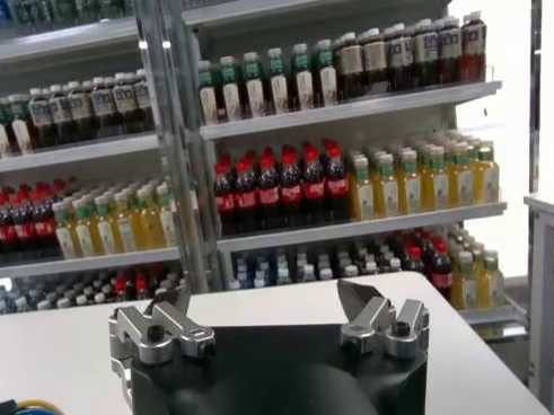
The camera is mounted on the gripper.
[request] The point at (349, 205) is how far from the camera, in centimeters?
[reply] 119 centimeters.
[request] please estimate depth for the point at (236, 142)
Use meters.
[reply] 1.45 meters.
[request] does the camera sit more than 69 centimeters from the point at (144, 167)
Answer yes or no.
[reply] Yes.
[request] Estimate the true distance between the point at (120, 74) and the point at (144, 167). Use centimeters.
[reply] 42 centimeters.
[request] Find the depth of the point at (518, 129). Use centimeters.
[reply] 148 centimeters.
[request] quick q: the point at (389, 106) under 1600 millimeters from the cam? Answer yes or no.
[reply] Yes.
